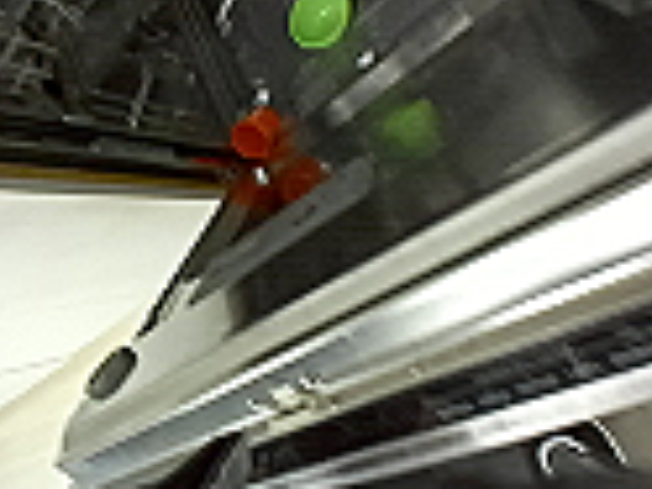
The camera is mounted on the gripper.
Query: distance from camera to the red cup @ (260, 134)?
[A] 76 cm [B] 121 cm
Result: [A]
Query: In this picture, how far from the camera is the spot at (554, 265)?
[A] 9 cm [B] 19 cm
Result: [B]
Query: Given the spot at (281, 370) and the spot at (13, 144), return the one farther from the camera.
[A] the spot at (13, 144) [B] the spot at (281, 370)
Result: [A]
